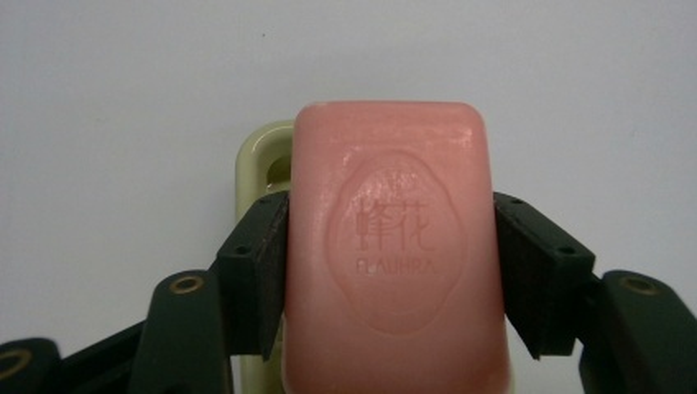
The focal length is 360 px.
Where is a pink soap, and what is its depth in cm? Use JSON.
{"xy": [395, 329], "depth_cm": 7.6}
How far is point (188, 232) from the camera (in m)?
0.158
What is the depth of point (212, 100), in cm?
18.7
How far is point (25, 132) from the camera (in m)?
0.176
